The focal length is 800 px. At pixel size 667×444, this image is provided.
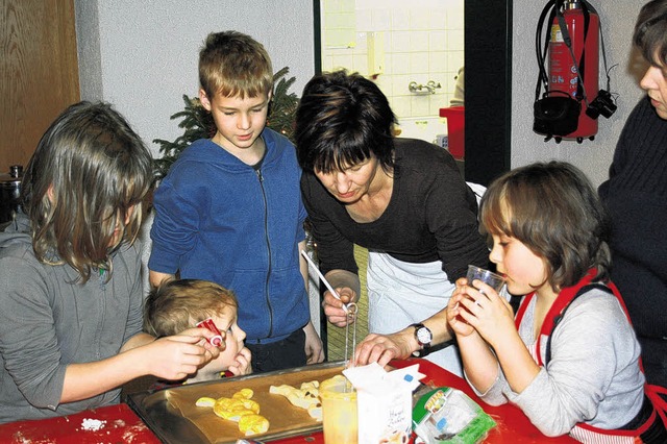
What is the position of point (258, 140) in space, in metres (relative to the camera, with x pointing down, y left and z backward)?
(-0.28, 0.25, -2.71)

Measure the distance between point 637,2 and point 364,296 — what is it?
286cm

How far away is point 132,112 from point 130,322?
6.05ft

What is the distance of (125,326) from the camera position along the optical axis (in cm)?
213

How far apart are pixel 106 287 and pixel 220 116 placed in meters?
0.70

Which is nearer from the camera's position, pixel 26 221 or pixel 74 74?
pixel 26 221

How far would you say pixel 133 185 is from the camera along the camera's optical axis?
1.88 metres

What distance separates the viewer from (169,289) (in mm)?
2240

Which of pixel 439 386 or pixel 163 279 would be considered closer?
pixel 439 386

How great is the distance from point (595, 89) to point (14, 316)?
2856mm

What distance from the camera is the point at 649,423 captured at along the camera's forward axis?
74.2 inches

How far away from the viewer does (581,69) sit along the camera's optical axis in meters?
3.66

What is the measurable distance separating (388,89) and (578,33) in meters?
3.99

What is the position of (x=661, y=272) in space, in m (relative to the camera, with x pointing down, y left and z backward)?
(0.13, -0.85, -2.06)

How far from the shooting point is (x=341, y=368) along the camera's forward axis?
6.75 feet

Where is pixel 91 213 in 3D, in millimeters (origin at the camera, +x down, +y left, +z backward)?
(-21, 563, -1848)

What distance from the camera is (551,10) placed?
379 cm

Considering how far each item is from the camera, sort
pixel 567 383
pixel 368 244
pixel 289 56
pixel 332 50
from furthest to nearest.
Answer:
pixel 332 50 → pixel 289 56 → pixel 368 244 → pixel 567 383

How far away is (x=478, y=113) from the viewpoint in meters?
4.08

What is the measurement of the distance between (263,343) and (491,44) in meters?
2.07

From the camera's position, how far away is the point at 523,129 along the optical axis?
158 inches

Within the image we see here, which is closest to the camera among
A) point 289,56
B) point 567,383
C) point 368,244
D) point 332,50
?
point 567,383
